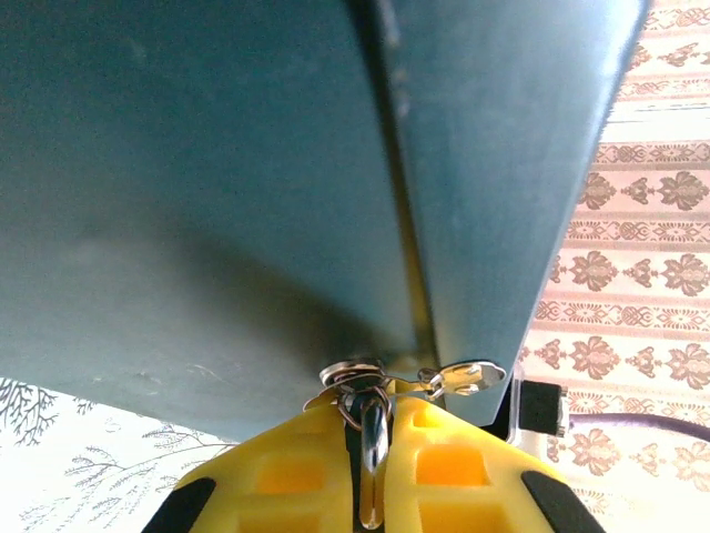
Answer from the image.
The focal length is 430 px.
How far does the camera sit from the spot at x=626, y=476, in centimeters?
63.4
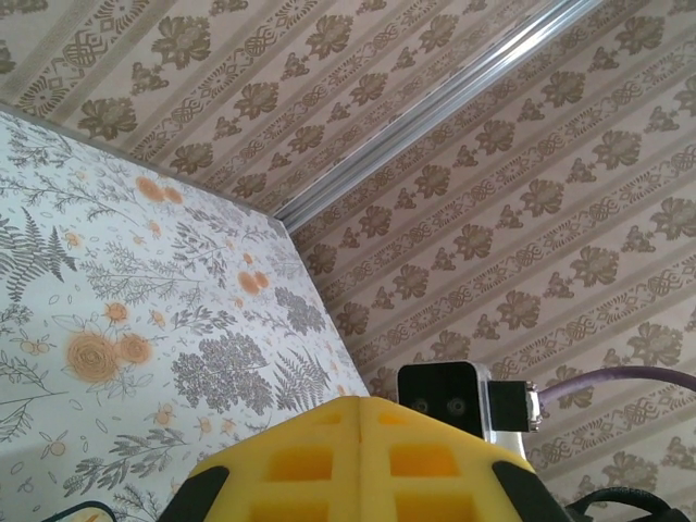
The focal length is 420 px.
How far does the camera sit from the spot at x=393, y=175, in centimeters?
83.8
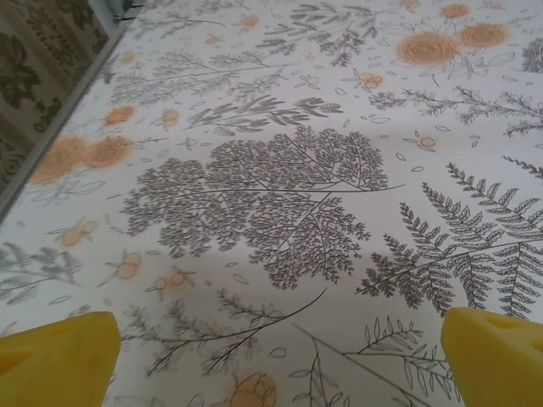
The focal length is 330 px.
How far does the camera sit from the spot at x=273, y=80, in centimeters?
24.8
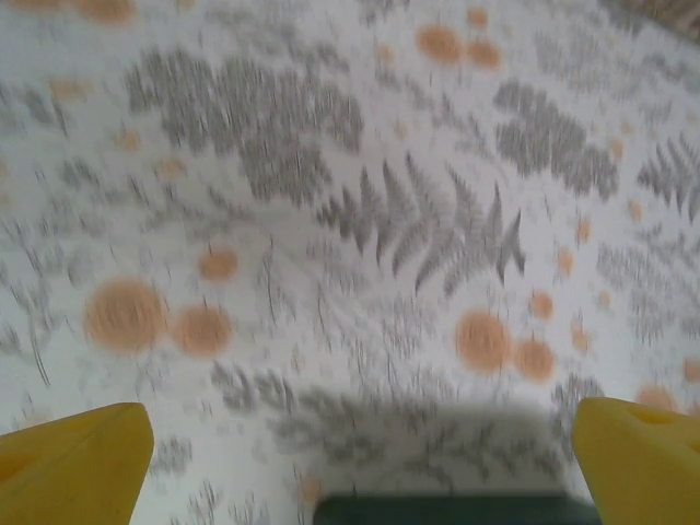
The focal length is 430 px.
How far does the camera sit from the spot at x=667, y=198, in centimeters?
37.1
